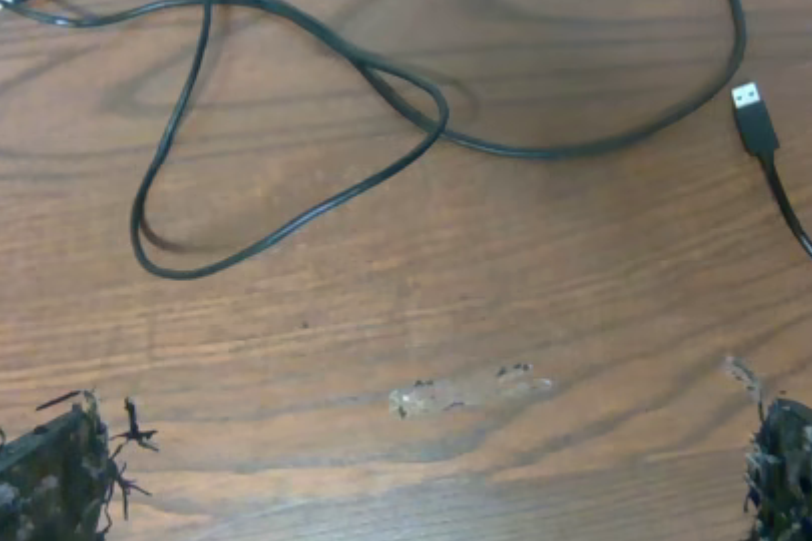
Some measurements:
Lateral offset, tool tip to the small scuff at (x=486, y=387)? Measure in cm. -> 3.4 cm right
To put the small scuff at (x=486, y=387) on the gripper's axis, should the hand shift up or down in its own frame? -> down
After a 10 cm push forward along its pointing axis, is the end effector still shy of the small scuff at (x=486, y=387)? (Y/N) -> Y
